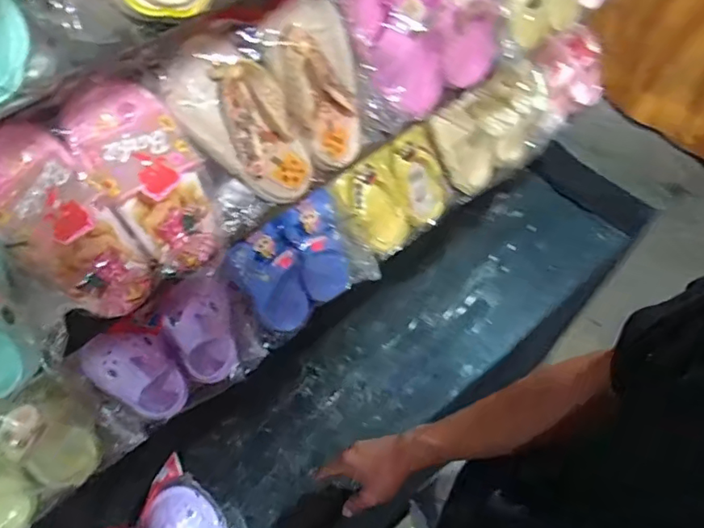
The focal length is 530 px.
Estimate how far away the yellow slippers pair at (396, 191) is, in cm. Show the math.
Edge pixels: (348, 226), (441, 165)
True span ≈ 16.4 cm
Span in pixels = √((441 - 348)² + (226 - 165)²) = 111 px
Depth = focal length · true span / span in pixels = 530 · 16.4 / 111 = 78.3 cm
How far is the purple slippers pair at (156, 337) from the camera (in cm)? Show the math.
Edge pixels: (85, 378), (227, 283)
True span ≈ 20.4 cm
Span in pixels = √((227 - 85)² + (378 - 283)²) = 171 px
Depth = focal length · true span / span in pixels = 530 · 20.4 / 171 = 63.2 cm
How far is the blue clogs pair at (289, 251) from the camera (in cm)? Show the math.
Edge pixels: (233, 280), (335, 211)
True span ≈ 16.3 cm
Span in pixels = √((335 - 233)² + (280 - 211)²) = 123 px
Depth = focal length · true span / span in pixels = 530 · 16.3 / 123 = 70.2 cm
